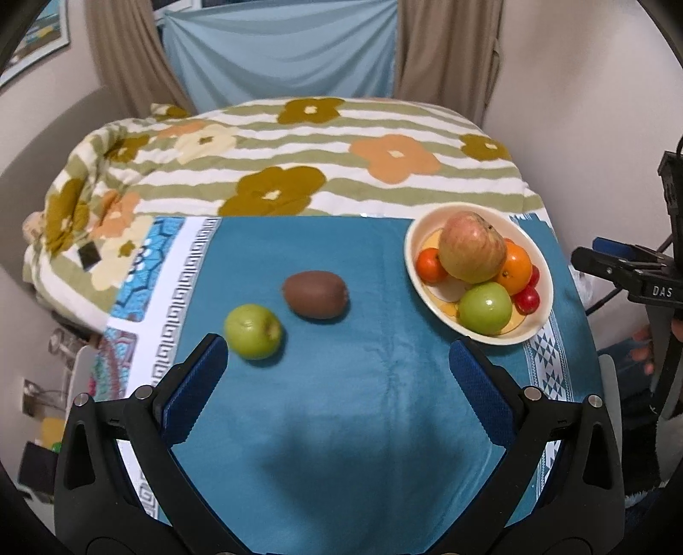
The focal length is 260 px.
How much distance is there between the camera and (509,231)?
31.2cm

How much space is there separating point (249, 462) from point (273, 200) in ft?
1.955

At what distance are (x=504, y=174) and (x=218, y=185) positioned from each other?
904mm

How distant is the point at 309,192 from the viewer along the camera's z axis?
663 mm

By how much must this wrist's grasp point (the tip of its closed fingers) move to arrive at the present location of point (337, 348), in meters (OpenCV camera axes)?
(-0.002, 0.050, 0.117)

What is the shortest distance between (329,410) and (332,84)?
5.026 ft

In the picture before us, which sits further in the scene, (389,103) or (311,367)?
(389,103)

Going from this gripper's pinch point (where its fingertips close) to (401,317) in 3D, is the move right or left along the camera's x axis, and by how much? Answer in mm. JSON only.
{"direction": "right", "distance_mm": 64}

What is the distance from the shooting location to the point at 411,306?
0.274 metres

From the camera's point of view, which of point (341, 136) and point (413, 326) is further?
point (341, 136)

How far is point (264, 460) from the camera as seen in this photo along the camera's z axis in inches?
7.00

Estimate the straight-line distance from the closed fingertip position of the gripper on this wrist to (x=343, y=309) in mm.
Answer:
143

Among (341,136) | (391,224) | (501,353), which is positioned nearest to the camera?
(501,353)

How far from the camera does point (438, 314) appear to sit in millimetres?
230

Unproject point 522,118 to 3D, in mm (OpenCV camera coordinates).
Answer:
(807, -633, 824)

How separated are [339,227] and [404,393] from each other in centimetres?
22.0

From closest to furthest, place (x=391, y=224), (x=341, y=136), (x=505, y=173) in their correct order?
(x=391, y=224) → (x=505, y=173) → (x=341, y=136)

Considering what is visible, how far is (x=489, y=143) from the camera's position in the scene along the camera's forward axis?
853mm

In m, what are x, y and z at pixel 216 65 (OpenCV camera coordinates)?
(-0.694, -1.104, 1.050)

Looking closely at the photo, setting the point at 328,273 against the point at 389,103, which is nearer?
the point at 328,273

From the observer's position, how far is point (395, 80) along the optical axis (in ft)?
3.774

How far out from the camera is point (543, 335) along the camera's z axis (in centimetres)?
24.4

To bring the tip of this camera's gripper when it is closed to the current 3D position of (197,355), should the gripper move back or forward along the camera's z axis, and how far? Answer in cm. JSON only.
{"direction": "back", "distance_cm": 4.6}

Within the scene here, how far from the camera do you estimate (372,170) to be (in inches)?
28.75

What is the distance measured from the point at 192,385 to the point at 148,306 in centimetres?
27.1

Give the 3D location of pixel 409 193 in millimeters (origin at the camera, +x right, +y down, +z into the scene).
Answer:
(188, -185, 684)

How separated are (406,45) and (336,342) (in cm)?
141.1
